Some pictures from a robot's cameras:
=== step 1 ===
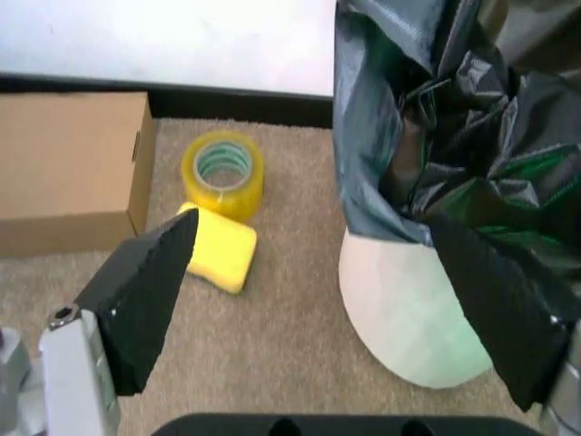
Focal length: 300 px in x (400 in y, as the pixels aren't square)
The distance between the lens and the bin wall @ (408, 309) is 278 mm.
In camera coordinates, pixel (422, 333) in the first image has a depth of 284 mm.
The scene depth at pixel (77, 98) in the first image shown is 451 mm.
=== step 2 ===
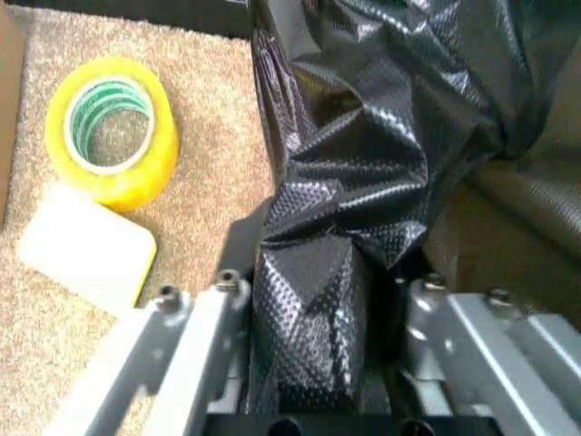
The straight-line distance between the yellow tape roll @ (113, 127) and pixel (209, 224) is 141 mm.
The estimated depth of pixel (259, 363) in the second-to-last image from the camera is 353 mm.
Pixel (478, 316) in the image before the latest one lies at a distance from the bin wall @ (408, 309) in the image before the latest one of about 191 mm.
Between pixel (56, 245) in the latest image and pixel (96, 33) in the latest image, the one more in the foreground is pixel (56, 245) in the latest image.
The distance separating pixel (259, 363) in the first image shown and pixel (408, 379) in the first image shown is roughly 177 mm.
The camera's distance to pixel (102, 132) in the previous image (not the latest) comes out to 425 mm.
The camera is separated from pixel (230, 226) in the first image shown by 407 mm.
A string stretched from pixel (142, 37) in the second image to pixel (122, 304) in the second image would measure 259 mm.
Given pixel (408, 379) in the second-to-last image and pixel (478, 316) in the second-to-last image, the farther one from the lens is pixel (408, 379) in the second-to-last image.
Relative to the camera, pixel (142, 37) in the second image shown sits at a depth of 383 mm.
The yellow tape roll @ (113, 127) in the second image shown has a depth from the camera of 343 mm.
